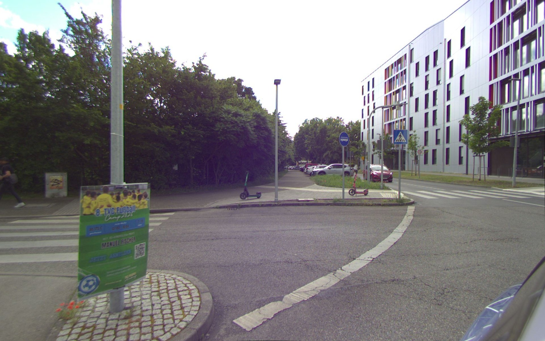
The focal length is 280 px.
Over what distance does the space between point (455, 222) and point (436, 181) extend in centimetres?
1946

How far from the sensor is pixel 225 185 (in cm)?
1838

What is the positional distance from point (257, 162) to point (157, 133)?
9.28 m

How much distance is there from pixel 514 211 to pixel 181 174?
16.8 metres

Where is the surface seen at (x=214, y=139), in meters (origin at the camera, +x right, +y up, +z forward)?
(-3.50, 1.71, 18.02)

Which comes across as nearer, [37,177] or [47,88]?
[47,88]

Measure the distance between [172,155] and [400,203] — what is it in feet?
41.0

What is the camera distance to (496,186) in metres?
17.1

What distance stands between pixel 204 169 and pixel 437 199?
44.3 ft

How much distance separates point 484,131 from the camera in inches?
835

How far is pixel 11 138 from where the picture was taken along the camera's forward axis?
1222cm

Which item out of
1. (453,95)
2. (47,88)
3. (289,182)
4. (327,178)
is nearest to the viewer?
(47,88)

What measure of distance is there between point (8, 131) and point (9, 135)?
2.58 feet

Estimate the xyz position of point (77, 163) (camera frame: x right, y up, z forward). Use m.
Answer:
(-11.35, 0.24, 16.75)

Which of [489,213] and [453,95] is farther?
[453,95]

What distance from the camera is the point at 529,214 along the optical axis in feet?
27.3

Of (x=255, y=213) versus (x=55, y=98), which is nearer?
(x=255, y=213)

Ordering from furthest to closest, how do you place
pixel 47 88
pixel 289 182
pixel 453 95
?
1. pixel 453 95
2. pixel 289 182
3. pixel 47 88

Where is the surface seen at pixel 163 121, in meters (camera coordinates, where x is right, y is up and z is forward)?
(-5.97, 2.47, 15.94)

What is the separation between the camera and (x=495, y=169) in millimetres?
28801

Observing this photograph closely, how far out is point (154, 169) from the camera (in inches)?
656

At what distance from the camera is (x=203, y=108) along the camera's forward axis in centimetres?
1590

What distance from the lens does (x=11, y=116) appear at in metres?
12.2
